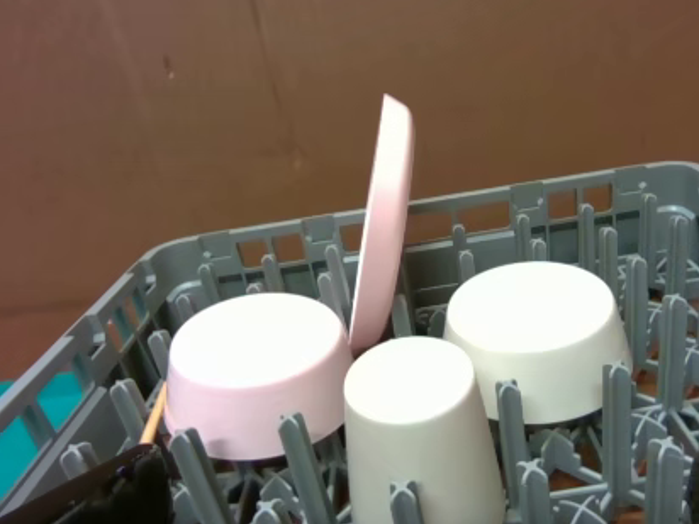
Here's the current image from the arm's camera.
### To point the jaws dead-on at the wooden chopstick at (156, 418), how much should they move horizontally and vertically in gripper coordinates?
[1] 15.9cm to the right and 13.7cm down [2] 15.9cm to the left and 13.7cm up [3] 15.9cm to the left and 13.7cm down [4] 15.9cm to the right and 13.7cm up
[3] 15.9cm to the left and 13.7cm down

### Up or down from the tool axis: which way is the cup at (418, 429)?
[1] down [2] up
[1] down

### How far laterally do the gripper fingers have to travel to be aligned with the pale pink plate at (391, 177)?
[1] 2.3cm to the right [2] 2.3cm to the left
[2] 2.3cm to the left

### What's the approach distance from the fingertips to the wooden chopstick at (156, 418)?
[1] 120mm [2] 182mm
[2] 182mm

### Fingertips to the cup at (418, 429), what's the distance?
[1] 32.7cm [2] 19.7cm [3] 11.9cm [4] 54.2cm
[3] 11.9cm

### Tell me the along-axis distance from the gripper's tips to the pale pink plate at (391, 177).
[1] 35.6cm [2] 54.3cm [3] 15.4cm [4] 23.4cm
[4] 23.4cm

